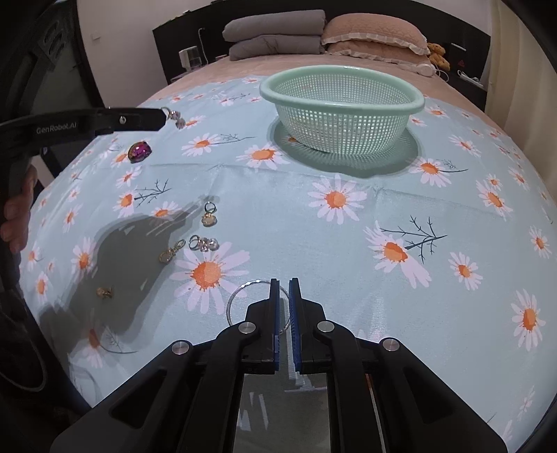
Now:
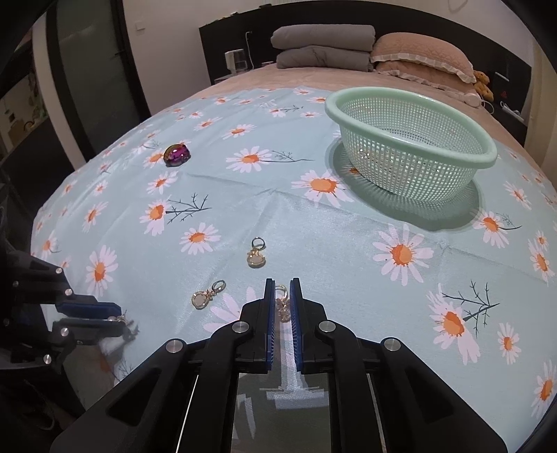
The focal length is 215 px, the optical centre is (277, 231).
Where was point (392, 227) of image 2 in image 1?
[324, 178]
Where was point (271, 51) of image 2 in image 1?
[223, 45]
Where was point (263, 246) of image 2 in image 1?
[214, 209]
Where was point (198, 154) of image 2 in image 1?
[158, 148]
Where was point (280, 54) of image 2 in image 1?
[232, 47]
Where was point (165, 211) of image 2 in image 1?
[134, 198]
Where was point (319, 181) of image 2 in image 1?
[259, 152]
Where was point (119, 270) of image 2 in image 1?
[100, 254]
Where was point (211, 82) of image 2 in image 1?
[168, 82]
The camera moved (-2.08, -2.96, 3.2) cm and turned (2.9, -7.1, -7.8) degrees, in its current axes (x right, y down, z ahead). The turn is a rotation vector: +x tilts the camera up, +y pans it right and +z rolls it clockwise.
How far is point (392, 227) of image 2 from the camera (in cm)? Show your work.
Match in image 1: (324, 178)
Lens distortion: too large to triangulate
Estimated depth ≈ 16.8 cm
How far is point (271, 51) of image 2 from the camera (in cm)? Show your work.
Match in image 1: (223, 45)
Lens distortion: too large to triangulate
Estimated depth ≈ 131.2 cm
